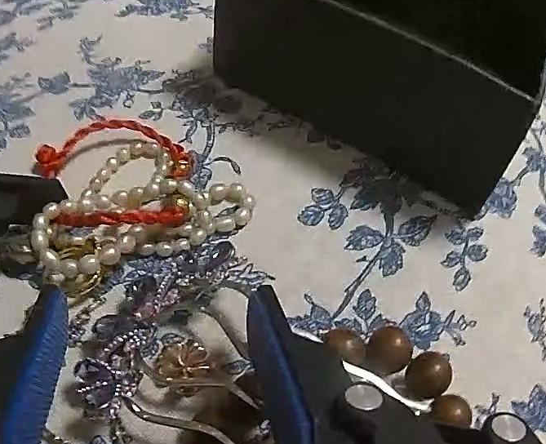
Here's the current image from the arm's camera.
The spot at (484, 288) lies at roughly 166 millimeters from the camera.
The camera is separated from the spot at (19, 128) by 182 millimeters.
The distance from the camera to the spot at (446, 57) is 148 millimeters.
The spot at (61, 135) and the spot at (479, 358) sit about 173 millimeters from each other.
